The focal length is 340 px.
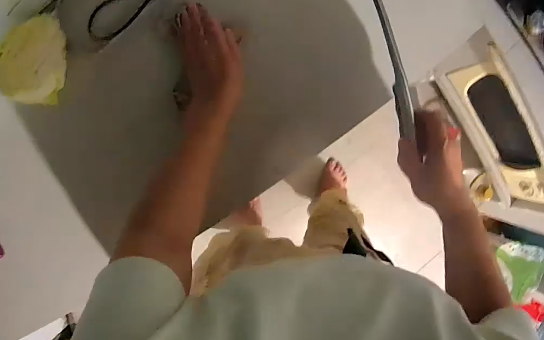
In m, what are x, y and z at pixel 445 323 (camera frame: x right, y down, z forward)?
(0.149, 0.141, 0.244)

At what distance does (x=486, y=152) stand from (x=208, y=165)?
93.9 cm

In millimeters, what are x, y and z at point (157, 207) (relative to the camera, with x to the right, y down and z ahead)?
(-122, 43, 346)

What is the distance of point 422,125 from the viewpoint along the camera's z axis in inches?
13.99

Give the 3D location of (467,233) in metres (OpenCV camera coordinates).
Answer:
(0.225, 0.082, 0.337)

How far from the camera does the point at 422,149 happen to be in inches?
14.10

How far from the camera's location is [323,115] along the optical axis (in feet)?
1.576

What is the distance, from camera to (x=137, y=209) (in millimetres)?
350

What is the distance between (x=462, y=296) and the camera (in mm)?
372

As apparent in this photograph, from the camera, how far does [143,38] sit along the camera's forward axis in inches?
17.65

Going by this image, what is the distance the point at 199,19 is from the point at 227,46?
6.3cm

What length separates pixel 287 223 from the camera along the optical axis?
126.2 cm

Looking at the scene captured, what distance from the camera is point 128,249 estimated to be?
1.083ft

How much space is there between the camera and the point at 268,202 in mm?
1294
